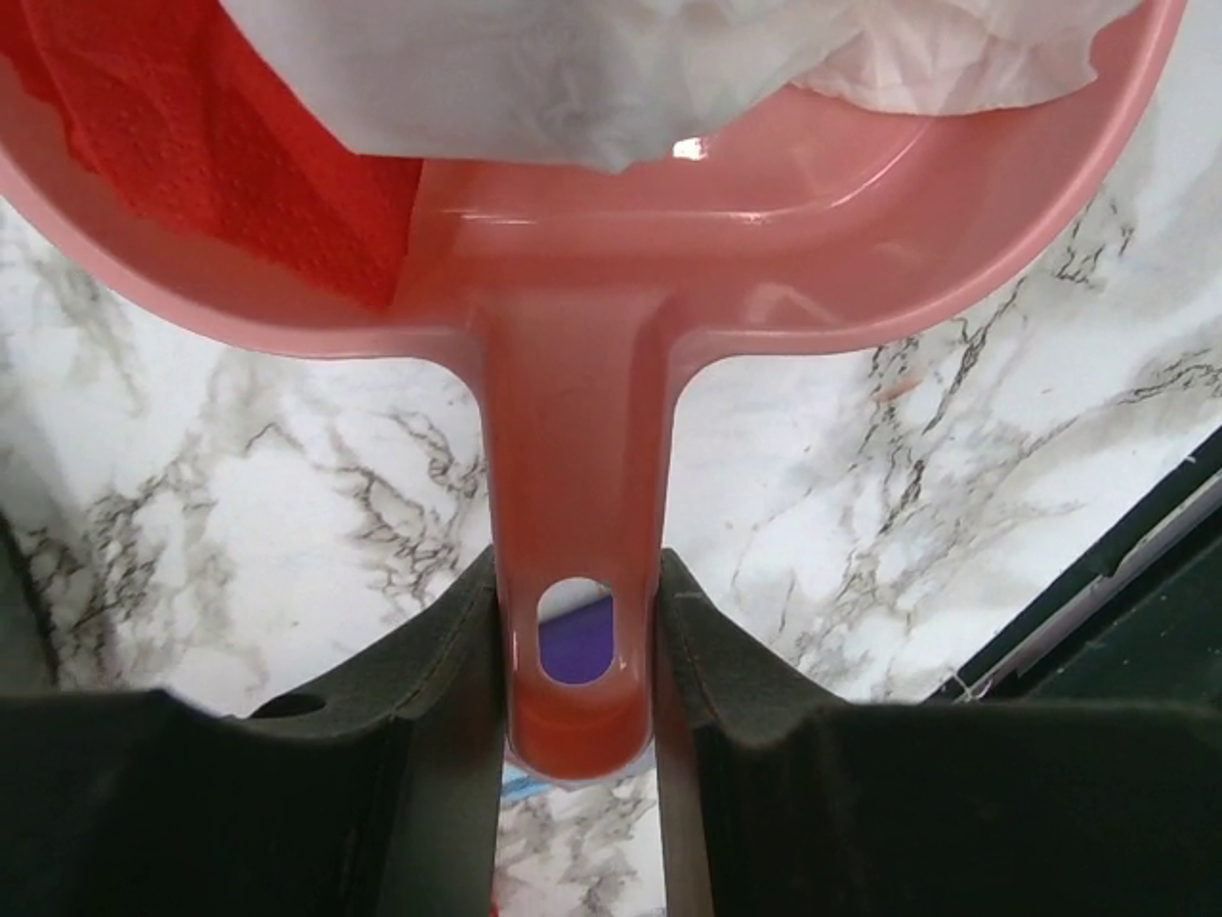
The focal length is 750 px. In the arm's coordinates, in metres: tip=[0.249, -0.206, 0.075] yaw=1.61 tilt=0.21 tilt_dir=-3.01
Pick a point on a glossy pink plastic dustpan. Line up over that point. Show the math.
Glossy pink plastic dustpan: pixel (825, 228)
Where the gripper would land: (584, 561)
Gap right in the picture ≈ 0.040 m
Gap up in the picture ≈ 0.063 m
Picture right, in the arm's axes = (cos(yaw), sin(yaw)) = (cos(1.61), sin(1.61)) = (-0.039, 0.999)
Picture up, in the arm's axes = (-sin(yaw), cos(yaw)) = (-0.999, -0.039)
Move = gap right * picture right + gap up * picture up = 0.040 * (-0.039, 0.999) + 0.063 * (-0.999, -0.039) = (-0.064, 0.038) m
New position = tip + move = (0.249, -0.206) + (-0.064, 0.038) = (0.185, -0.168) m
Length of the move = sqrt((-0.064)^2 + 0.038^2) = 0.074 m
Lined up already (within 0.02 m)? 0.074 >= 0.02, so no
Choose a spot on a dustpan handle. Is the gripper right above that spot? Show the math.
Dustpan handle: pixel (575, 392)
Where the gripper would land: (584, 561)
Gap right in the picture ≈ 0.002 m
Gap up in the picture ≈ 0.052 m
Picture right, in the arm's axes = (cos(yaw), sin(yaw)) = (cos(1.61), sin(1.61)) = (-0.039, 0.999)
Picture up, in the arm's axes = (-sin(yaw), cos(yaw)) = (-0.999, -0.039)
Move = gap right * picture right + gap up * picture up = 0.002 * (-0.039, 0.999) + 0.052 * (-0.999, -0.039) = (-0.052, 0.000) m
New position = tip + move = (0.249, -0.206) + (-0.052, 0.000) = (0.197, -0.206) m
Length of the move = sqrt((-0.052)^2 + 0.000^2) = 0.052 m
Lined up (within 0.02 m)? 0.052 >= 0.02, so no
